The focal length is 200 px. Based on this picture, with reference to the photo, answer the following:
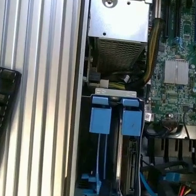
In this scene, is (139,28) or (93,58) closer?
(139,28)

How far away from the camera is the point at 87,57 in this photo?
0.234 metres

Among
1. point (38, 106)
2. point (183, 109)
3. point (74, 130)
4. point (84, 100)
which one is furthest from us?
point (38, 106)

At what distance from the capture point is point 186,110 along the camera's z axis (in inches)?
13.24

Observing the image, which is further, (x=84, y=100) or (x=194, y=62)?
(x=194, y=62)

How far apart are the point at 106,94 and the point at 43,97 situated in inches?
7.54

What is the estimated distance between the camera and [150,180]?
0.244 meters

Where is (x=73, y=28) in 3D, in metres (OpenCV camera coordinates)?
(-0.044, -0.129, 0.385)

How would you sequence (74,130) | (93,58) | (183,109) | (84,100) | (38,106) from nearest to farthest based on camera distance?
(74,130)
(84,100)
(93,58)
(183,109)
(38,106)

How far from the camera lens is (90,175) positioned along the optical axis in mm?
237

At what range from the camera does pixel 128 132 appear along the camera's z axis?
207 millimetres

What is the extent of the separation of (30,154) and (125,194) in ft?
0.704

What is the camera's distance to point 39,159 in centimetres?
36.2

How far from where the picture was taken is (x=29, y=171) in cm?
36.0

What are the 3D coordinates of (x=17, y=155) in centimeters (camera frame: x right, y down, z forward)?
(-14.0, 10.1, 36.1)

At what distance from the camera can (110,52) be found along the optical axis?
0.810 feet

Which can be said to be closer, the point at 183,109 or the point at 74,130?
the point at 74,130

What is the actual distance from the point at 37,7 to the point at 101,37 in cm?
23.6

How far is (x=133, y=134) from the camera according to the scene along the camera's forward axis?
207 mm

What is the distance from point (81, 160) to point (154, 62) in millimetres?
163

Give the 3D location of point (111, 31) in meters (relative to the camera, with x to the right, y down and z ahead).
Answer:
(0.014, -0.067, 0.208)

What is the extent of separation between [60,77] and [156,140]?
0.676 feet

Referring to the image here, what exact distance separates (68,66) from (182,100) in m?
0.214
